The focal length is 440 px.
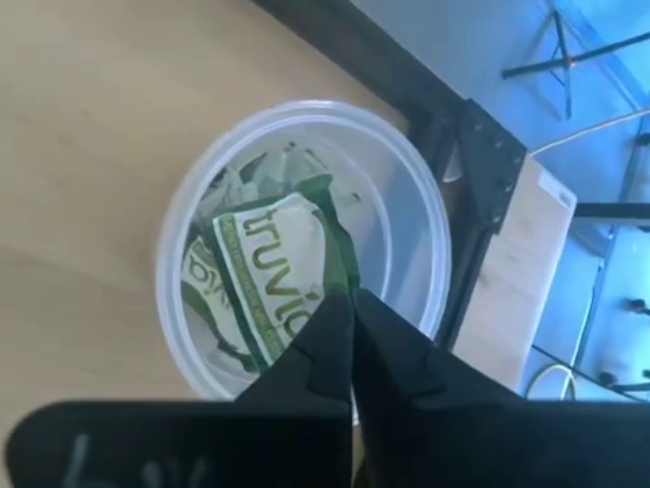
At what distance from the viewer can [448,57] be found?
4.566ft

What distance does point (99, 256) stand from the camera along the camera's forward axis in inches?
7.06

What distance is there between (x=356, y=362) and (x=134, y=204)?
140mm

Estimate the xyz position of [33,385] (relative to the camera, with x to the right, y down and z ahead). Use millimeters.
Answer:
(-118, 57, 169)

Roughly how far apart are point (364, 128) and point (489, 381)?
10.3cm

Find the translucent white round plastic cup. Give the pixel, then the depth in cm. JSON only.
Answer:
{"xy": [402, 247], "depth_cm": 18.3}

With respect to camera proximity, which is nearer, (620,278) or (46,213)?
(46,213)

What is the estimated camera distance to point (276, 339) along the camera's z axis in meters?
0.13

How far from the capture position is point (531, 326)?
1.140 feet

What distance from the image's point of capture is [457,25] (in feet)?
4.61

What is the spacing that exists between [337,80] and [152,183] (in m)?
0.11

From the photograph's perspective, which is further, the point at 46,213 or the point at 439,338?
the point at 439,338

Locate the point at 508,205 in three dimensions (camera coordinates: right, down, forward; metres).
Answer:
(0.115, -0.024, 0.283)

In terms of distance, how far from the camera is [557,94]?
170.1 cm

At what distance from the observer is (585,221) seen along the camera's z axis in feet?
5.49

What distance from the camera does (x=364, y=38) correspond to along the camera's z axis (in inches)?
8.88

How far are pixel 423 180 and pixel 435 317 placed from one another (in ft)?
0.17

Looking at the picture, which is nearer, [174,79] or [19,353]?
[19,353]
